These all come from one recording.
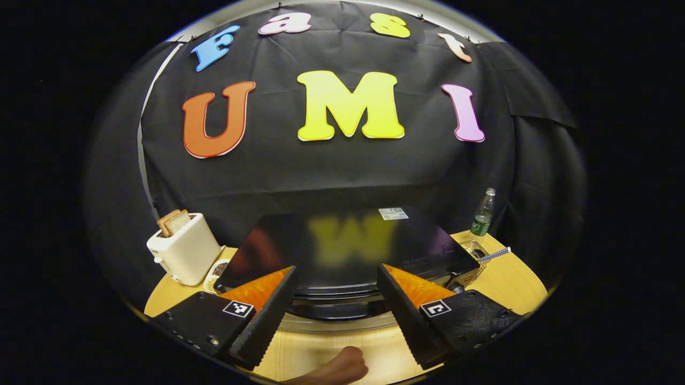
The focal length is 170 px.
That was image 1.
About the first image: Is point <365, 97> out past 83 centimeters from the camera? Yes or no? No
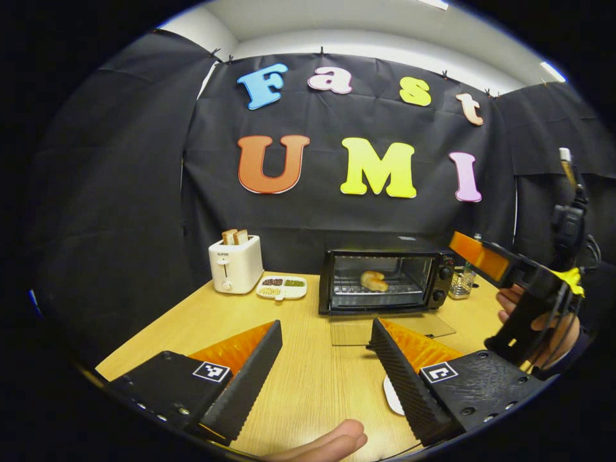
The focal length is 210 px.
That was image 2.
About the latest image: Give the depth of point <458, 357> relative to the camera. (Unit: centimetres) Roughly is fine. 6 centimeters
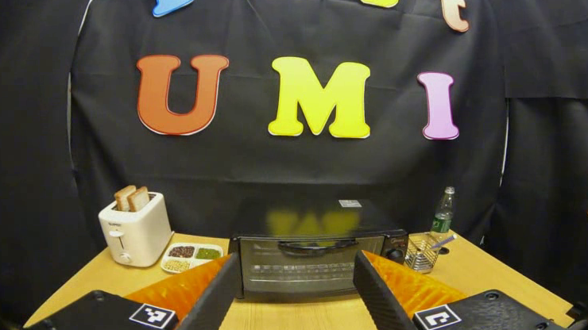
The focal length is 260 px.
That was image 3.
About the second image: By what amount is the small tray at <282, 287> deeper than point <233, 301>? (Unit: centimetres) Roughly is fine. 9 centimeters
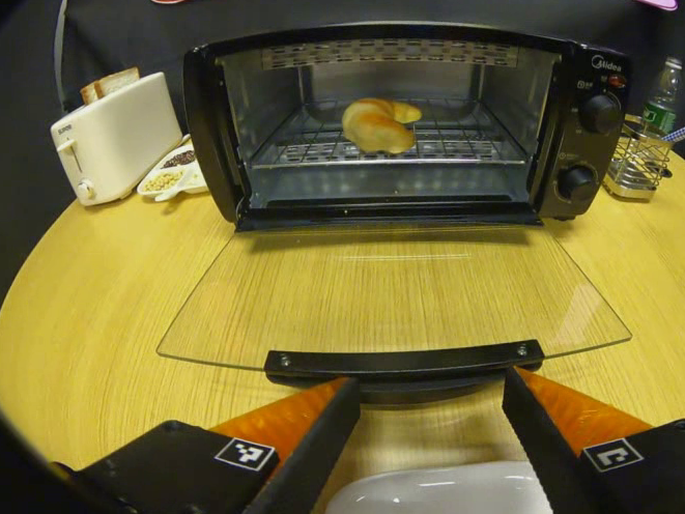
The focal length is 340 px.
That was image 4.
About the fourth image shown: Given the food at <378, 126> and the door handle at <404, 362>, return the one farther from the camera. The food
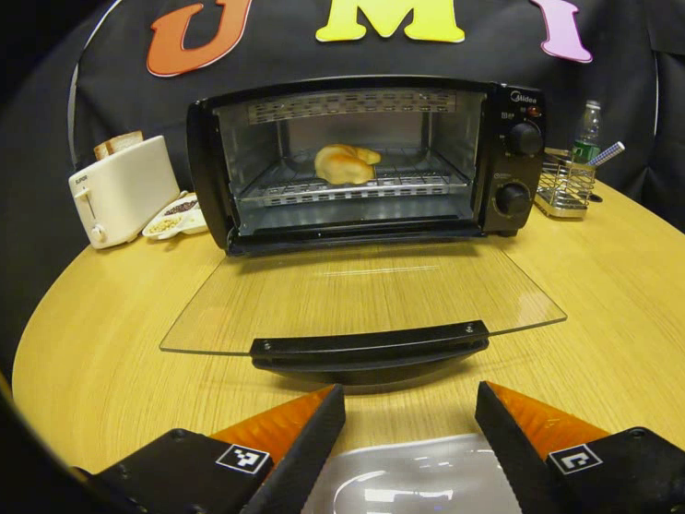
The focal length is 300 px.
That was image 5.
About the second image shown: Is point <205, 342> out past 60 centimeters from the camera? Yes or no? No
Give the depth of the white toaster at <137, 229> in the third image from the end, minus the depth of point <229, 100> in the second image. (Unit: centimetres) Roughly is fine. -27 centimeters
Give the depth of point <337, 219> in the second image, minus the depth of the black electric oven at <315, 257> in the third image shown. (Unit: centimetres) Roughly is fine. 41 centimeters
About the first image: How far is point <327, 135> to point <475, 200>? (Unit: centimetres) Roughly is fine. 67 centimeters
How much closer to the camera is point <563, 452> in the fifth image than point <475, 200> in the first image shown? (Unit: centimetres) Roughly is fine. 52 centimeters
